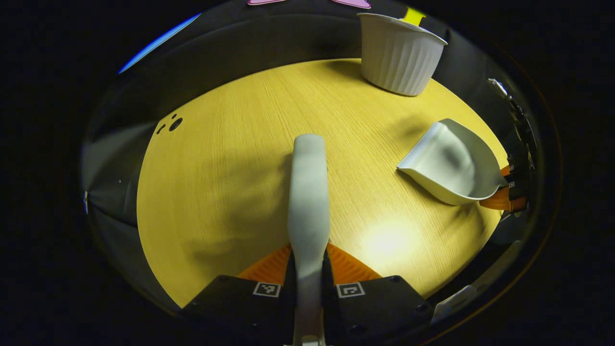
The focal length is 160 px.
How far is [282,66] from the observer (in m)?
0.330

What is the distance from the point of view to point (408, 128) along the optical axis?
0.698ft

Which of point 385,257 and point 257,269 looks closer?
point 257,269

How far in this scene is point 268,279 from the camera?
0.078 m

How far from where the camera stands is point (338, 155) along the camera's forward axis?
0.198 meters

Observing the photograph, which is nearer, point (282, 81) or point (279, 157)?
point (279, 157)

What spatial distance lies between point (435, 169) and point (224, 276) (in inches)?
11.39

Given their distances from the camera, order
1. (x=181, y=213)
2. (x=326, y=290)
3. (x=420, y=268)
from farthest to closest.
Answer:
(x=181, y=213) > (x=420, y=268) > (x=326, y=290)

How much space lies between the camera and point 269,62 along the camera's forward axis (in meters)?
0.299

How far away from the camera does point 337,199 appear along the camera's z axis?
17.7 cm

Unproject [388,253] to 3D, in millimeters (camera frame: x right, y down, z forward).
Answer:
(97, 104, 144)

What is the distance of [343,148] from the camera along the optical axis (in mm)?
202

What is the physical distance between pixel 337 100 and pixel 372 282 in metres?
0.290

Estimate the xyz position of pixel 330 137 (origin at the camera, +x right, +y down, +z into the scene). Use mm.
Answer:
(32, -64, 211)

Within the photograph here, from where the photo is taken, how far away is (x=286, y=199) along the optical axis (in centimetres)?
18.0

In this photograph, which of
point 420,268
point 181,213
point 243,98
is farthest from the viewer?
point 243,98

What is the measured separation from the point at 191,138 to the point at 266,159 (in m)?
0.186

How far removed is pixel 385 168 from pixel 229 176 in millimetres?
214

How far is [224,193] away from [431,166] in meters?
0.311

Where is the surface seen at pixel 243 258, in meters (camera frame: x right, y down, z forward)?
(-0.078, 0.113, 0.151)

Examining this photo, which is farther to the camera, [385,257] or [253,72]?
[253,72]

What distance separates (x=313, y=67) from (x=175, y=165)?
1.360 feet

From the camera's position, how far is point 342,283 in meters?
0.074
